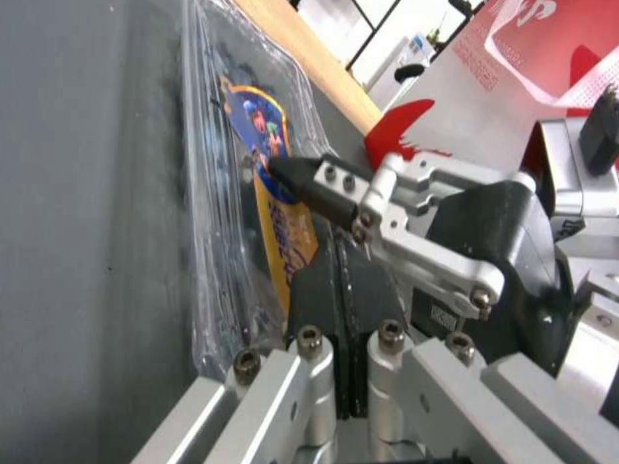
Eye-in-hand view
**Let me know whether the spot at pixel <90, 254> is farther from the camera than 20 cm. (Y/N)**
N

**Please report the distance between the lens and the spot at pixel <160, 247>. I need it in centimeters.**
12 cm

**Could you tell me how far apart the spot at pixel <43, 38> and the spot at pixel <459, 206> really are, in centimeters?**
17 cm

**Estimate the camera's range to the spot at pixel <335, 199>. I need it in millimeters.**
151 mm

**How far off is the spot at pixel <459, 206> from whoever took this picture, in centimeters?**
13 cm

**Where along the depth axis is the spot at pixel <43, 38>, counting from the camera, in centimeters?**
12 cm

